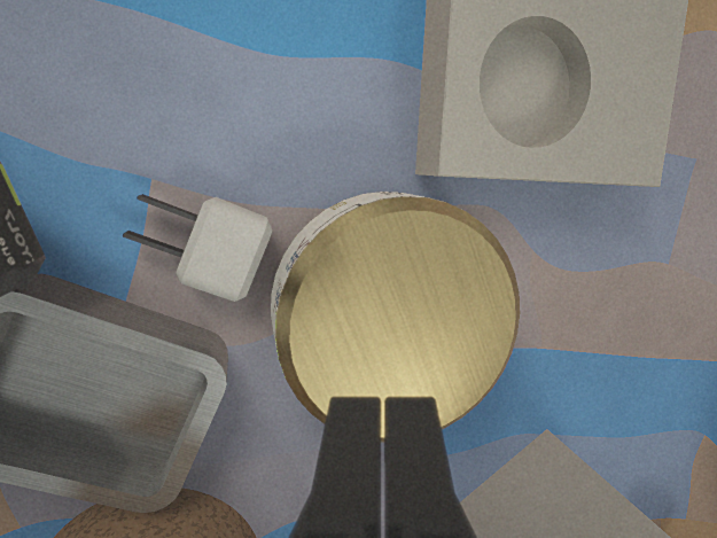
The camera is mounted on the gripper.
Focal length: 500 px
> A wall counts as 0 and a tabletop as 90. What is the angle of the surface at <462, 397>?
90°
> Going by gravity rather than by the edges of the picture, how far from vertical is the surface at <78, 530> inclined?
2°
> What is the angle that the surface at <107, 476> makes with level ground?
90°
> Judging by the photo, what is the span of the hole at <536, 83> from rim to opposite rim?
42 mm
